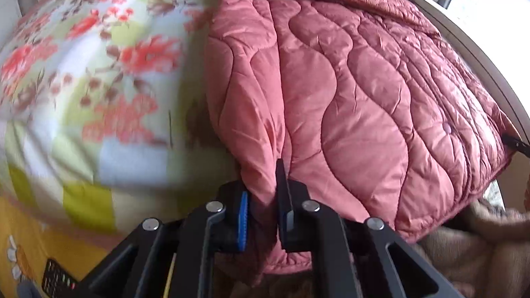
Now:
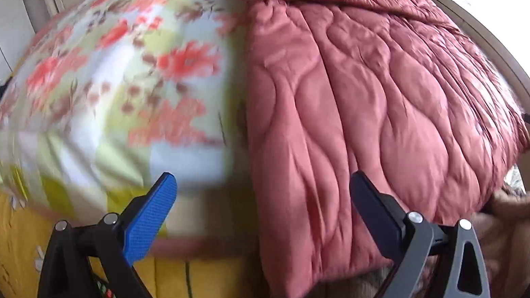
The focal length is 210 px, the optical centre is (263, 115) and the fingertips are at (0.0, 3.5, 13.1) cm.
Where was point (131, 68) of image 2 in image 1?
[94, 60]
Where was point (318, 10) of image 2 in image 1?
[287, 2]
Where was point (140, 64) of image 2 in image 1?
[103, 57]
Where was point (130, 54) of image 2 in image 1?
[96, 46]
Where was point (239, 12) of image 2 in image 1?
[211, 8]
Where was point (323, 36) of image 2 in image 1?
[284, 25]
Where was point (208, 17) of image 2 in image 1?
[180, 11]
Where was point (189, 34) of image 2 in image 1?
[156, 28]
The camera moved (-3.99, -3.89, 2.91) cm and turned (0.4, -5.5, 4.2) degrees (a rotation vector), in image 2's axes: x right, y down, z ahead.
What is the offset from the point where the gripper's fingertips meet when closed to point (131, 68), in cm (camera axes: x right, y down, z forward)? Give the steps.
Same point in image 1: (94, 60)
Lens distortion: too large to triangulate
Depth ≈ 18.2 cm
Right of the camera ≈ -13.6 cm
Down from the camera ≈ -4.9 cm
From the fingertips = (right, down, depth) - fingertips = (-13.6, -4.9, 18.2) - (0.0, 3.5, 13.1) = (-13.6, -8.4, 5.1) cm
Would closing now pinch that exact spot? no
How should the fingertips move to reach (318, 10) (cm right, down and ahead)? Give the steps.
Same point in image 1: (287, 2)
Lens distortion: too large to triangulate
Depth ≈ 23.2 cm
Right of the camera ≈ 7.0 cm
Down from the camera ≈ -13.1 cm
From the fingertips = (right, down, depth) - fingertips = (7.0, -13.1, 23.2) - (0.0, 3.5, 13.1) = (7.0, -16.6, 10.1) cm
Would closing now pinch that exact spot? no
